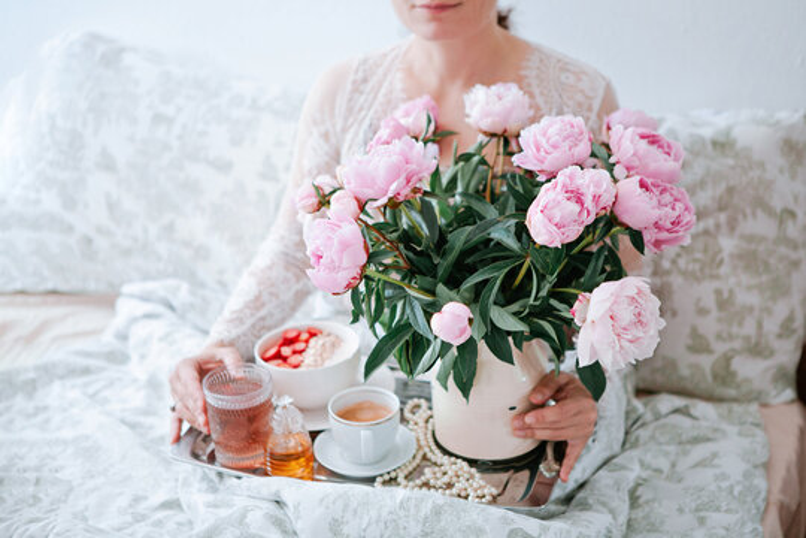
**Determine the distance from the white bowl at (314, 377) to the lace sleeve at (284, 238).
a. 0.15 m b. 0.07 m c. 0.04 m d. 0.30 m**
d

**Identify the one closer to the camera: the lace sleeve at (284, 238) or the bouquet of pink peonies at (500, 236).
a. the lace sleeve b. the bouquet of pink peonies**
b

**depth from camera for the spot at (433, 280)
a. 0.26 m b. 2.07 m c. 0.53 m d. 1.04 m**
d

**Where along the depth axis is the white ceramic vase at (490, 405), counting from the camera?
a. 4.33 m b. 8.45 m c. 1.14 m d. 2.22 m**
c

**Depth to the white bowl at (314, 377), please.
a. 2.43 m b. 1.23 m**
b

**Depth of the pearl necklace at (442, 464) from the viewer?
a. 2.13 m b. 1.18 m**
b

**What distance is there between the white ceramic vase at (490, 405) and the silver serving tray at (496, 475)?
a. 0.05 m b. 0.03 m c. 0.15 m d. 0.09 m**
d

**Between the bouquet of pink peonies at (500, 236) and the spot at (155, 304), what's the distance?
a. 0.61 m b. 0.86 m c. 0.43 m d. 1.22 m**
b

